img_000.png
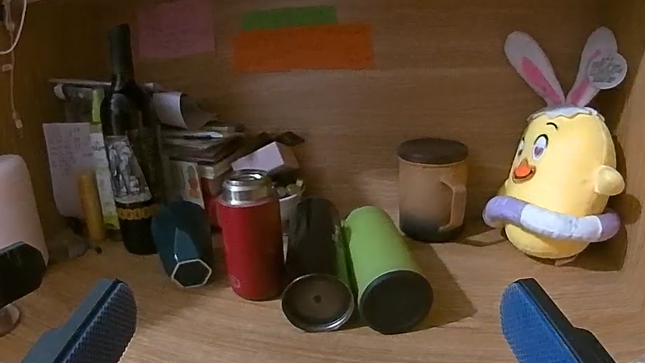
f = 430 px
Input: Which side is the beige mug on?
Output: Right
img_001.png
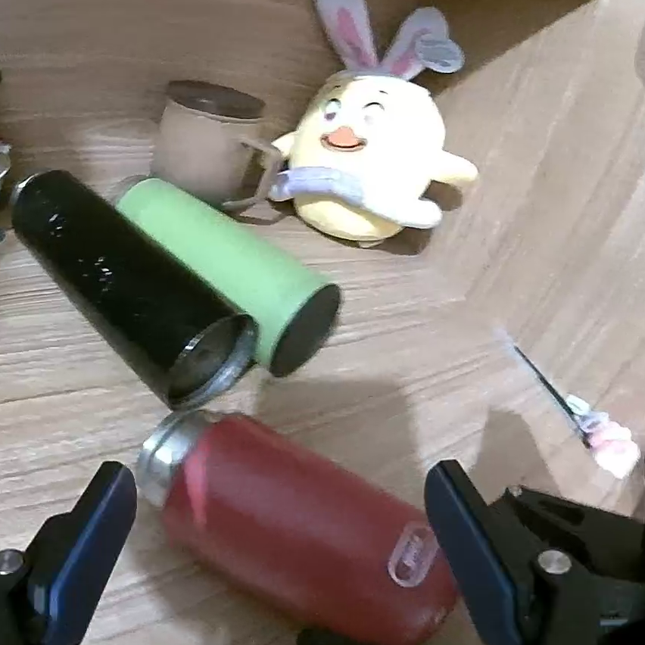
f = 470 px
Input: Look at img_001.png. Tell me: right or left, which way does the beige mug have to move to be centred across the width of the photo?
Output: Right
